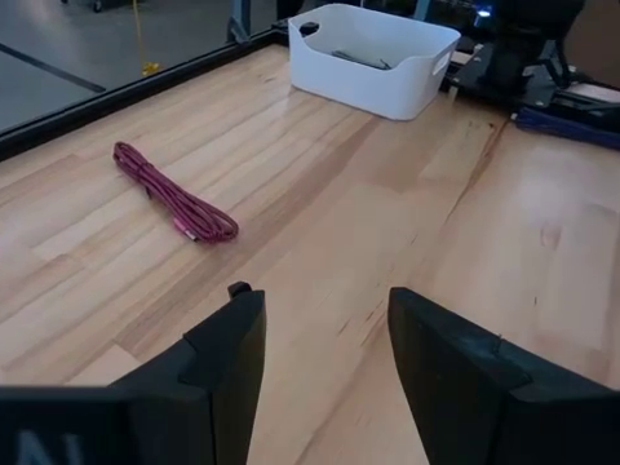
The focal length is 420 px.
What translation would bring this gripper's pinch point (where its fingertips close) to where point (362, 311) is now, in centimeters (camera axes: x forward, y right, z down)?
(18.3, 3.0, 3.5)

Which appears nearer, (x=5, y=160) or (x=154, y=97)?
(x=5, y=160)

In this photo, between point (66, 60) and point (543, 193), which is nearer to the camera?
point (543, 193)

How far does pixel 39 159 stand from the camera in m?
0.40

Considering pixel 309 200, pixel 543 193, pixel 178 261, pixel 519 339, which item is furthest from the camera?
pixel 543 193

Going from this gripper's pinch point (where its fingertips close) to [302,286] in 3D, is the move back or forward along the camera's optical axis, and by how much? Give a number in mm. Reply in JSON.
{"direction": "forward", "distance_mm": 199}

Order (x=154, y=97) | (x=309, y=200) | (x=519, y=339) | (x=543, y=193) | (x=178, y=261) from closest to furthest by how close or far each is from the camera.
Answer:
(x=519, y=339)
(x=178, y=261)
(x=309, y=200)
(x=543, y=193)
(x=154, y=97)

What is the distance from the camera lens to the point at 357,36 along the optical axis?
0.61m

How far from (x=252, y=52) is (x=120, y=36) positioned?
2.97 m

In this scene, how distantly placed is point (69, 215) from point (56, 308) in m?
0.11

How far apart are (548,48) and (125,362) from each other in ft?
1.96

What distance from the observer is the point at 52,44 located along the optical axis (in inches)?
113.13

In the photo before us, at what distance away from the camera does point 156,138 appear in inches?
17.69

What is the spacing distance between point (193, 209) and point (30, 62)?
297.4cm

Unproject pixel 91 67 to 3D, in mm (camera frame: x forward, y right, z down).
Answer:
(2626, -1409, -1058)

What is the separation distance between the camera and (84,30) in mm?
3096

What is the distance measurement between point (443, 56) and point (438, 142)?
0.343 feet

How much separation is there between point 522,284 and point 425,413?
0.926ft

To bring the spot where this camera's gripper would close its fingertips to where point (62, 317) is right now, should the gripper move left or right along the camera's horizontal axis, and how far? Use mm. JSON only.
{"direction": "left", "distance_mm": 167}

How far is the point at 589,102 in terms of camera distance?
0.54 metres

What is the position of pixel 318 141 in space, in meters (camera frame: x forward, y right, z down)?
(0.470, 0.009, -0.102)

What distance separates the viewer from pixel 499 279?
0.33m

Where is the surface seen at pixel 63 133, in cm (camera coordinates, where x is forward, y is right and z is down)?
(44.1, -26.7, -10.7)

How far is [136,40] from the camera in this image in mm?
3002

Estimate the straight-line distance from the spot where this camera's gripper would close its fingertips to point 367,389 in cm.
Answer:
15.6

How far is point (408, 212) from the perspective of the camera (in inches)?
15.22

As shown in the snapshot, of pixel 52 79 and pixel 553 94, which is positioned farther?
pixel 52 79
